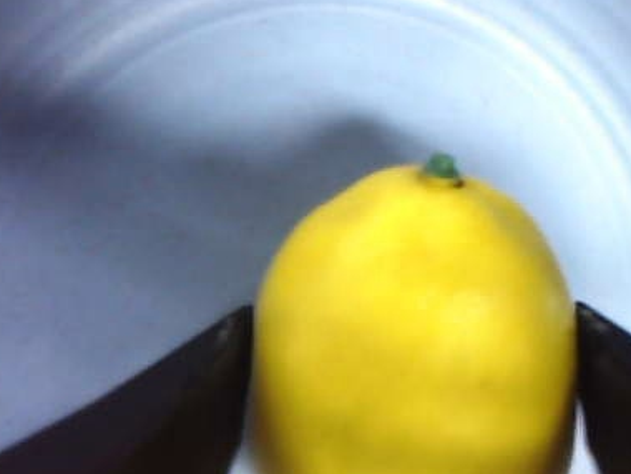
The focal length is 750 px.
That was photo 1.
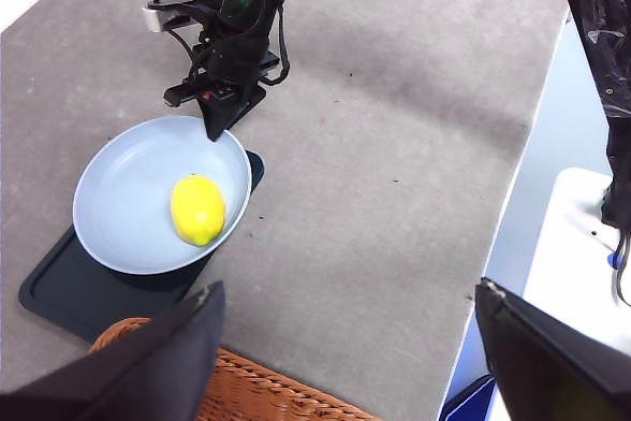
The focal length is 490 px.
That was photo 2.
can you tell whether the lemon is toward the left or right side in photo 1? right
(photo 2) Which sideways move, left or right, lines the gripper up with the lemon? left
